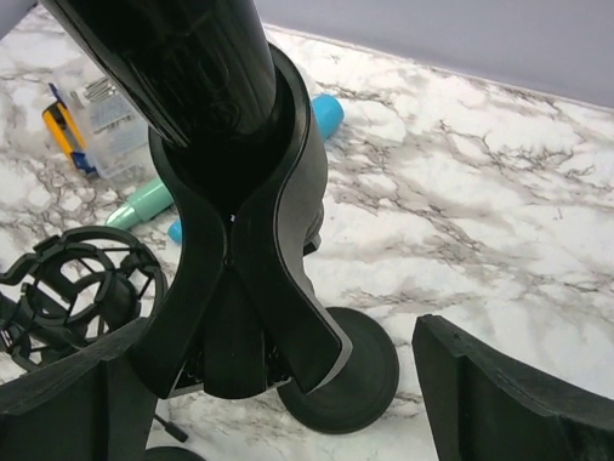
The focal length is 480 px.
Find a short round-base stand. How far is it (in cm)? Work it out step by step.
Position in the image: (347, 404)
Endpoints: (313, 428), (379, 324)
Span in pixels = sqrt((379 - 313)^2 + (428 - 324)^2) = 123 px
True span: about 10.9 cm
Distance from the camera = focal length * true span / span in pixels = 480 * 10.9 / 123 = 42.5 cm
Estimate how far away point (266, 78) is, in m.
0.109
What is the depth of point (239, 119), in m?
0.108
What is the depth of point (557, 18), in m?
0.494
